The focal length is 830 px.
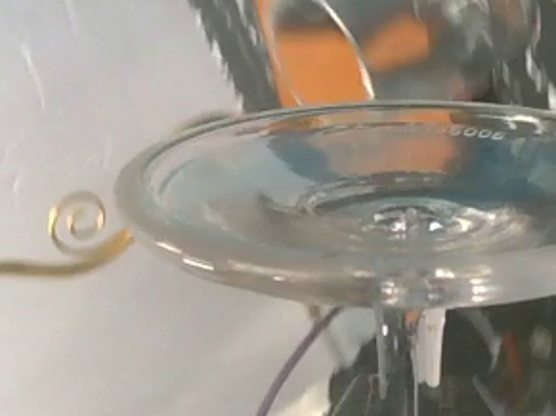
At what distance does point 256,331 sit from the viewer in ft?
2.991

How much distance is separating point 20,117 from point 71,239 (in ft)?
0.391

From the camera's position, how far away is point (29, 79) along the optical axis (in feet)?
2.676

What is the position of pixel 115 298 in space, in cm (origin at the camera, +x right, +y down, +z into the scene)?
(-15.5, 9.0, 84.8)

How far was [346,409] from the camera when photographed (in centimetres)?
11.7

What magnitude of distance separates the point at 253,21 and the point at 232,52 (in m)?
0.065

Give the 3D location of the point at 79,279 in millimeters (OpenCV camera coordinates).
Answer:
(-185, 70, 833)

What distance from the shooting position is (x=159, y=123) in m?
0.867

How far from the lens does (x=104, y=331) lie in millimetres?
843

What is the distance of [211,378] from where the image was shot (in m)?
0.890

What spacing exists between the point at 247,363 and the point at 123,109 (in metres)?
0.291

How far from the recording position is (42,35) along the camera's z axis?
820mm

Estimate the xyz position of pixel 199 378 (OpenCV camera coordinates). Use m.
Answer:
(-0.079, 0.180, 0.884)

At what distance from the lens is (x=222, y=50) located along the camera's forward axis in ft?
2.612

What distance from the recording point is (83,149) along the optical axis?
835 mm
